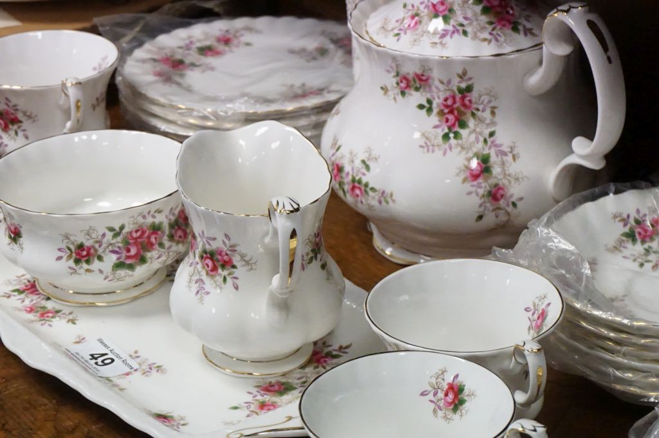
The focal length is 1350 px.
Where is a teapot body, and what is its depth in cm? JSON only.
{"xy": [451, 147], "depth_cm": 65.1}
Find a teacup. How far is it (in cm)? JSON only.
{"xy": [410, 401], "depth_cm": 56.4}
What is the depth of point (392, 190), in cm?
66.0
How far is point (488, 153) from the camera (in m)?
0.649
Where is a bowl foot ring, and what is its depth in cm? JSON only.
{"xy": [102, 296], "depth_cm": 67.9}
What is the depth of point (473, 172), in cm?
64.8
